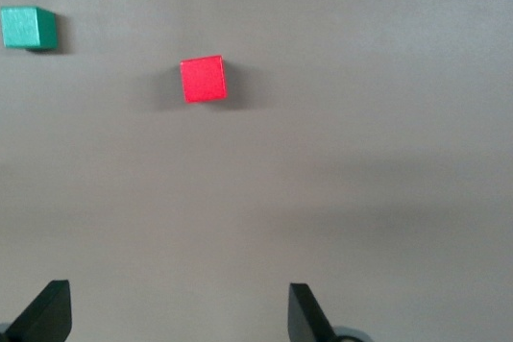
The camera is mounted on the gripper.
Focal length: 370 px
How far must the arm move sideways so the gripper is aligned with the red block in millimeters?
Answer:
Right 9 mm.
Teleop check — nudging the hand 800 mm forward, would it still be short of the red block? (Y/N)
Answer:
N.
What is the up/down distance the TCP must travel in the tool frame to align with the red block in millimeters?
Answer:
Up 120 mm.
